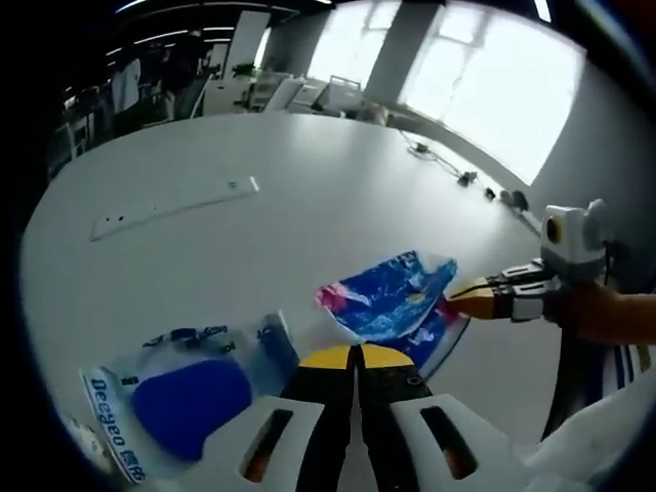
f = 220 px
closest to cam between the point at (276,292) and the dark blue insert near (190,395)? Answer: The dark blue insert near (190,395).
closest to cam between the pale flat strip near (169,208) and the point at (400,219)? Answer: The pale flat strip near (169,208).
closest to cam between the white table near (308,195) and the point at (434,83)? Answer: The white table near (308,195).
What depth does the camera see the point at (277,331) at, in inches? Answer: 6.3 inches.
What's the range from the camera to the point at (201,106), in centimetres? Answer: 172.3 centimetres.
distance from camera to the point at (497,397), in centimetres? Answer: 17.6 centimetres.
